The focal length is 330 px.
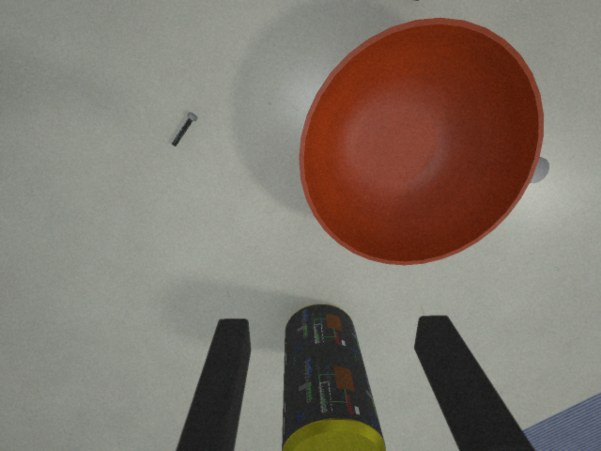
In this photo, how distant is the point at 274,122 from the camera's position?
0.243 m

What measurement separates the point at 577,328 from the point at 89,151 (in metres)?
0.465

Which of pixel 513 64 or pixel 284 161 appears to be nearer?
pixel 513 64

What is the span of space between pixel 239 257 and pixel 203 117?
0.117 meters

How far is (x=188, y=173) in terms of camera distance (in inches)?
10.06

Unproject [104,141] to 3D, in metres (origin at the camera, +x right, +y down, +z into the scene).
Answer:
(-0.145, -0.062, 0.245)

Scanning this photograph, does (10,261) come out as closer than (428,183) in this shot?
No

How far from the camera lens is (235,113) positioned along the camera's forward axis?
240mm

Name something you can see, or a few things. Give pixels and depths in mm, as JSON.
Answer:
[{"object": "can", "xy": [327, 385], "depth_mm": 218}, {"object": "bowl", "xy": [421, 141], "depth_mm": 247}, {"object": "coin", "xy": [540, 170], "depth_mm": 260}, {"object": "bolt", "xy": [184, 128], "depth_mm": 238}]

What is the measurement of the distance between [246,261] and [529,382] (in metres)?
0.327

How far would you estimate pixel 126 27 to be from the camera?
217 mm

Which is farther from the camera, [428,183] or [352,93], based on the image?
[428,183]

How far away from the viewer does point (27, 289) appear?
0.292 meters

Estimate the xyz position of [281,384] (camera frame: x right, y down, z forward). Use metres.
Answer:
(-0.020, 0.166, 0.343)

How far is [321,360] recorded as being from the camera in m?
0.239

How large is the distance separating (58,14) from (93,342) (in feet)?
0.892

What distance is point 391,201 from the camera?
260mm

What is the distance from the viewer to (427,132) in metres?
0.244
